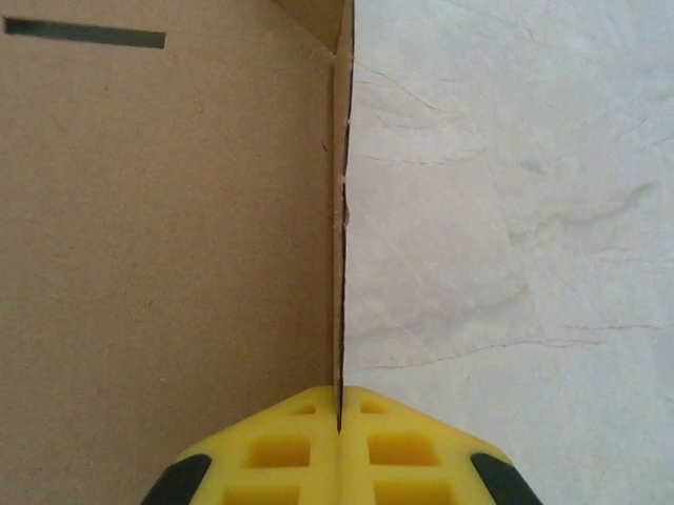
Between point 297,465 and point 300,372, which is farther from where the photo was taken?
point 300,372

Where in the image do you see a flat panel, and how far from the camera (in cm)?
[158, 230], 11.4 cm

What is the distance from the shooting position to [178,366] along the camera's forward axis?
11.2 centimetres

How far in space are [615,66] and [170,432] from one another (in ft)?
0.81

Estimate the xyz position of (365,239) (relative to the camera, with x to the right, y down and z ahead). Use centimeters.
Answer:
(1.2, -0.5, 14.9)

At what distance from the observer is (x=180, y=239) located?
0.376 ft

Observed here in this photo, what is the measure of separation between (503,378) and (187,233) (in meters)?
0.13

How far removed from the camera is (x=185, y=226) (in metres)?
0.12

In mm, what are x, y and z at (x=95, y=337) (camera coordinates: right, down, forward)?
(-63, 22, 109)

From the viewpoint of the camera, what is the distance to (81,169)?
11.2cm

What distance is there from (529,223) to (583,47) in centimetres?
9.5

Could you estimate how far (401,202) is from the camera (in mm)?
155

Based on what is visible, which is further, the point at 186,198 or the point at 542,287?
the point at 542,287

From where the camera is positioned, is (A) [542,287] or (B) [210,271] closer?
(B) [210,271]

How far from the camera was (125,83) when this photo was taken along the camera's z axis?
0.380 feet

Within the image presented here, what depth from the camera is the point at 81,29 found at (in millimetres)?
116

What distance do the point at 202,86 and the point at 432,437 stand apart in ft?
0.36

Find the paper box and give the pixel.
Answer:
[340,263]

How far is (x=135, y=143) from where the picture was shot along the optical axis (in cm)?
11.5
